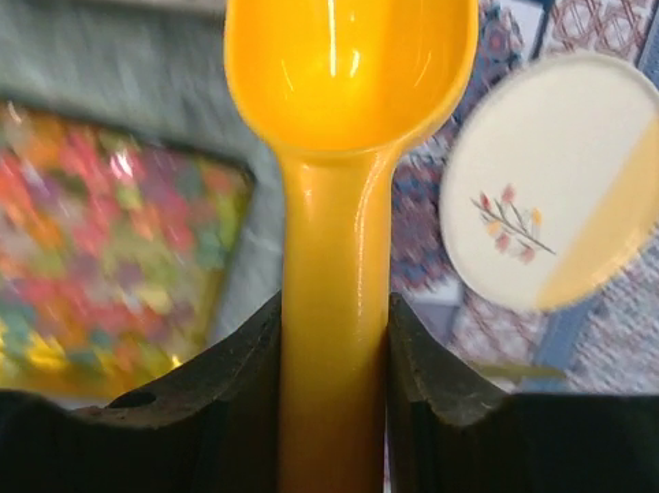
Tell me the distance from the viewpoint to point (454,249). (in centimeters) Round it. ~41 cm
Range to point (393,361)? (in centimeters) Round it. ~10 cm
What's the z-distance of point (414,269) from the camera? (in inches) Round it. ~16 in
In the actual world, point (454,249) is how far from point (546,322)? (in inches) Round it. ~5 in
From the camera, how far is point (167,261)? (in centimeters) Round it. ~36 cm
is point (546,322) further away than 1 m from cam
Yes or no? no
